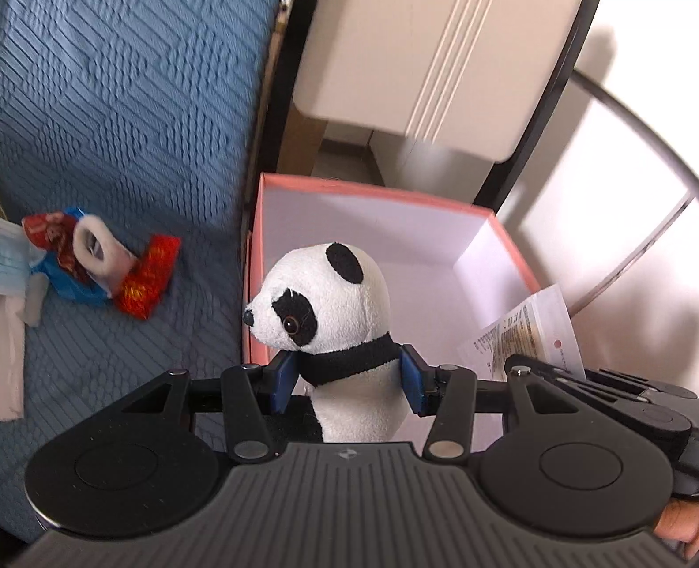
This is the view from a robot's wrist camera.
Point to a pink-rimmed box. (482, 269)
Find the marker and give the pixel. not visible
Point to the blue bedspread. (129, 107)
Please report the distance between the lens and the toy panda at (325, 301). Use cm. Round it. 12 cm
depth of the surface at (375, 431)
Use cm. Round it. 13 cm
